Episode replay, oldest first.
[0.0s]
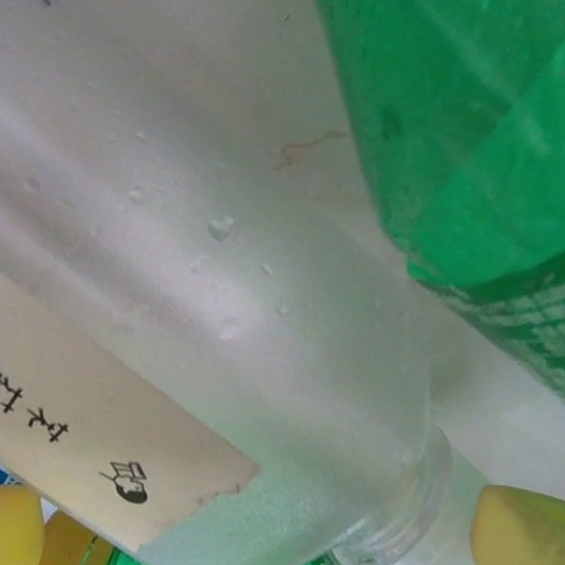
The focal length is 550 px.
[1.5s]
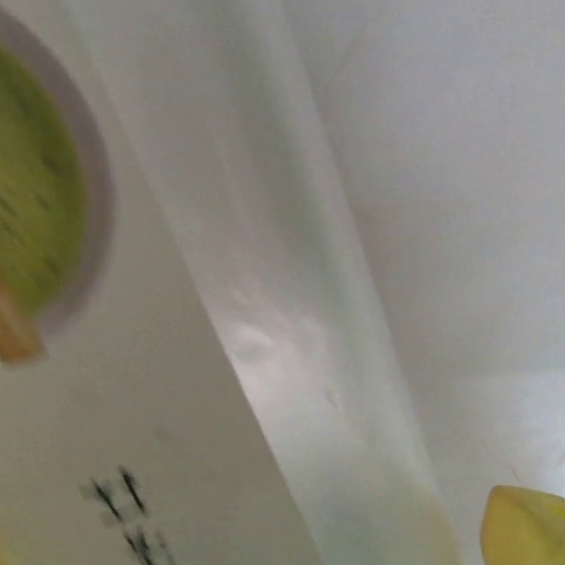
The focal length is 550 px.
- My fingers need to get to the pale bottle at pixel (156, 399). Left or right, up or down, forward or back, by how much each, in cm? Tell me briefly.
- Looks like 1.1 centimeters left, 3.7 centimeters up and 1.9 centimeters back.
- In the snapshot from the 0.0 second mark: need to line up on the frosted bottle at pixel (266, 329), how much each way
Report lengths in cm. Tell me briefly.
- You'd go 0.1 centimeters right and 3.9 centimeters up.
